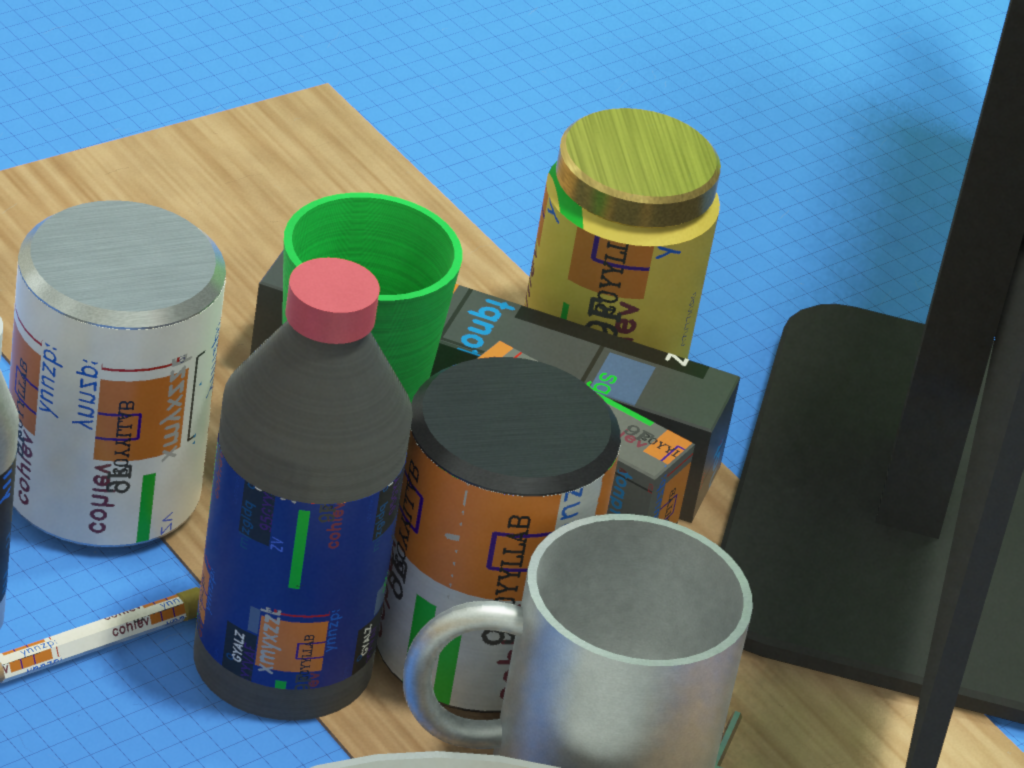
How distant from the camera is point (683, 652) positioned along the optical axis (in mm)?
1299

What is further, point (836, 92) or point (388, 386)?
point (836, 92)

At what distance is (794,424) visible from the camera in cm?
146.5

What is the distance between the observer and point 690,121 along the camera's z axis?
164.6 centimetres

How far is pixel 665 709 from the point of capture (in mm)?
1231

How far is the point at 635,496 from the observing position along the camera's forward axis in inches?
52.80

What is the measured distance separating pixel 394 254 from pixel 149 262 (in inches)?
4.19

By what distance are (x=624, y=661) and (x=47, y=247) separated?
0.875ft

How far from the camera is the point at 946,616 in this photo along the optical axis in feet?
3.895

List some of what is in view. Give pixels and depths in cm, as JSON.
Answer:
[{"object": "jar", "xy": [628, 227], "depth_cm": 142.0}, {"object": "can", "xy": [114, 371], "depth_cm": 130.9}]

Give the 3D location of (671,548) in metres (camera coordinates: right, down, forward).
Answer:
(0.055, 0.057, 1.279)

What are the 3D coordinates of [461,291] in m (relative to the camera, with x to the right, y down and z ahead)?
(-0.020, -0.036, 1.442)

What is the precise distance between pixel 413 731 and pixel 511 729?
0.185 feet

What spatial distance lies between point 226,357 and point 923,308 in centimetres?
30.1

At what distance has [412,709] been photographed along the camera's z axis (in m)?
1.269

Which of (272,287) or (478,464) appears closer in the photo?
(478,464)

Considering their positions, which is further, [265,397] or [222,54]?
[222,54]

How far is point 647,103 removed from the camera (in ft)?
5.420
